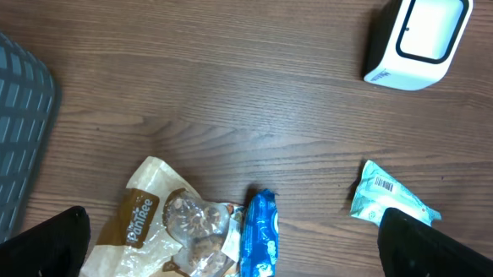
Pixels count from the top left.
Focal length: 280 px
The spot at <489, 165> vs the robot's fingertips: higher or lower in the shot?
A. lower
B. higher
B
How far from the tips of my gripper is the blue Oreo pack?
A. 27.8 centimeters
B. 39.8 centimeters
A
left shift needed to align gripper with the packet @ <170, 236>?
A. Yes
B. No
A
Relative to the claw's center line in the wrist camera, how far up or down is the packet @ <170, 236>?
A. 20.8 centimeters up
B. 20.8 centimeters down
B
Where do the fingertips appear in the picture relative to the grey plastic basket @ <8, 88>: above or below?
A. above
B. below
B
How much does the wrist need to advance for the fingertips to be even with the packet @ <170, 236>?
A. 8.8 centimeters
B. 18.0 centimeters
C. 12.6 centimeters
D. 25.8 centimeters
B
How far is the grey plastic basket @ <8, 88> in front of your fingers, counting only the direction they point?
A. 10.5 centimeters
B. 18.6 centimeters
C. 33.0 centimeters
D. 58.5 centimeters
B
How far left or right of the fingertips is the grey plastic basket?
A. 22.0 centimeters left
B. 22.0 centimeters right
A
